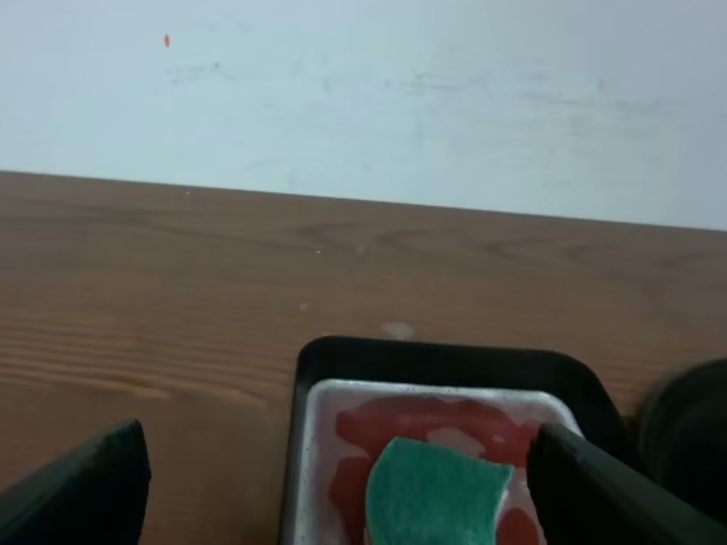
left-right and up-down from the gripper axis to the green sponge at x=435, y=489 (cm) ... right by 4.7; down by 12.9
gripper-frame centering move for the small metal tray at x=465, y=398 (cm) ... right by 8.3; down by 14.5
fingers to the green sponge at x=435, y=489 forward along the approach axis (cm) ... 9.9
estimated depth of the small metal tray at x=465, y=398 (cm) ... 32.4
